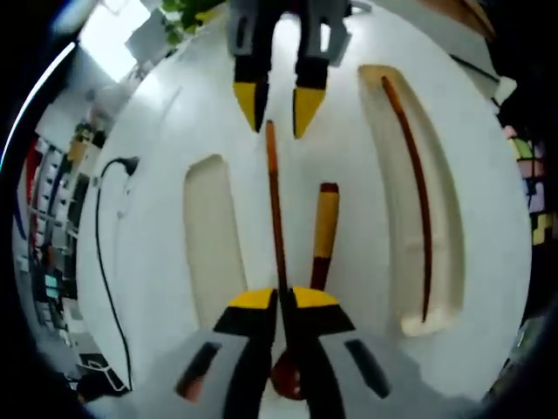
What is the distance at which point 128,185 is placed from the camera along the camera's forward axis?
23.7 centimetres

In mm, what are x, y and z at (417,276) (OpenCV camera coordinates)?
(92, 48, 95)

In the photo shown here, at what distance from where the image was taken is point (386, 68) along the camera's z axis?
0.427 feet

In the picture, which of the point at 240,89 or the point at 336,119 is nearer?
the point at 240,89

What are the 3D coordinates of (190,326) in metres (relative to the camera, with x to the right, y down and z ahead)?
(-0.090, 0.116, 0.130)

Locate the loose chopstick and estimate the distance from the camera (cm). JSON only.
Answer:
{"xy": [275, 209], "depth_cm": 13.8}

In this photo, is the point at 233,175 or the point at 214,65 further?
the point at 214,65

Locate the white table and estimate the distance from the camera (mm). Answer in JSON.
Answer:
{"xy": [156, 156], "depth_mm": 225}

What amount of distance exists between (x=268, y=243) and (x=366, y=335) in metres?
0.097

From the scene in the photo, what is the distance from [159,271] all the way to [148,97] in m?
0.568

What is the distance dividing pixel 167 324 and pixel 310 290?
6.65 inches

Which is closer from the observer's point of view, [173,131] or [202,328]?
[202,328]

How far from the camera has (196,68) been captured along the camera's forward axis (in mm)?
314

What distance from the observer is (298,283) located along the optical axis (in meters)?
0.119

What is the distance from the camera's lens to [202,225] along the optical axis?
156mm

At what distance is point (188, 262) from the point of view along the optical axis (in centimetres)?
14.9

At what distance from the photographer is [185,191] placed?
0.176 meters

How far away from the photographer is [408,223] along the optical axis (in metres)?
0.108

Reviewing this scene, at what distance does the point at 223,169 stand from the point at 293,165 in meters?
0.069
